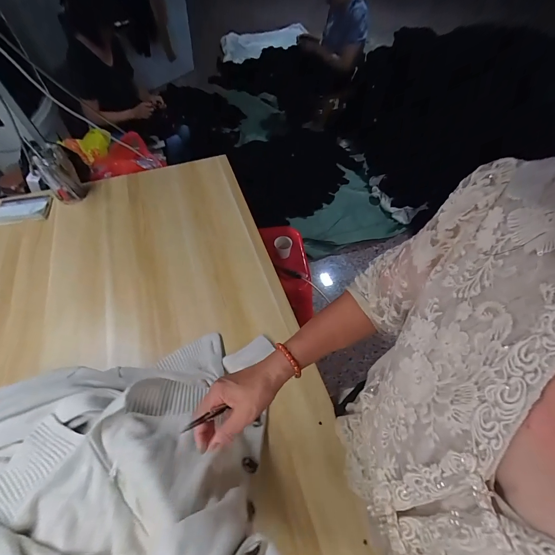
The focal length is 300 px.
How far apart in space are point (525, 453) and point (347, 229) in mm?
1662

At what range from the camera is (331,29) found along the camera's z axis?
2193 mm

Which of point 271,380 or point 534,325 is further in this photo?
point 271,380

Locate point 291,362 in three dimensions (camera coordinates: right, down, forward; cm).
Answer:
(1.8, 11.2, 39.3)

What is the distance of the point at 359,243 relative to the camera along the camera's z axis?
1.74 m

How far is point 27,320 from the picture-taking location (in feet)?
2.55

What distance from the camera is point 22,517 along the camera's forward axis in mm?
388

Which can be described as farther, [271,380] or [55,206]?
[55,206]

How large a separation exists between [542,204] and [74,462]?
586 millimetres

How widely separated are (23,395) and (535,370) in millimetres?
628

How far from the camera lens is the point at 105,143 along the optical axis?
114.5 centimetres

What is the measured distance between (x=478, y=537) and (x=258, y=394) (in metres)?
0.24

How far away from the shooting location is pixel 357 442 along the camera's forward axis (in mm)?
431

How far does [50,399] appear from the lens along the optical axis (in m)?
0.45

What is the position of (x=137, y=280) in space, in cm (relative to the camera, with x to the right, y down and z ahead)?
(-34.7, 0.9, 73.8)

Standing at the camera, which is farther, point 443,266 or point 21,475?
point 21,475

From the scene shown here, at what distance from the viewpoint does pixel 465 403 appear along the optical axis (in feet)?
0.71

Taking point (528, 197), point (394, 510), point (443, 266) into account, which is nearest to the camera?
point (528, 197)

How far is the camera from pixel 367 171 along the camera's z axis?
213.3cm

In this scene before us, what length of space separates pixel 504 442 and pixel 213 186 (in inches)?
35.59

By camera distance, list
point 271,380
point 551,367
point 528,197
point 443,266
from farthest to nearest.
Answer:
point 271,380
point 443,266
point 528,197
point 551,367

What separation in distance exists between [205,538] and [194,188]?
844 mm

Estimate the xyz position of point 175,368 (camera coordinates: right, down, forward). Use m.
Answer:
(-0.211, 0.189, 0.620)
